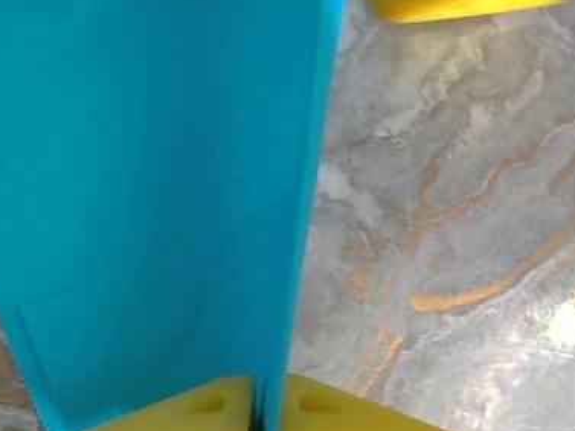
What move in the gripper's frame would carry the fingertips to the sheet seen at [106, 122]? 2.7 cm to the left, 3.6 cm up, 3.1 cm forward
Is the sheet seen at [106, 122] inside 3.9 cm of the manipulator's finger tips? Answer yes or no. No
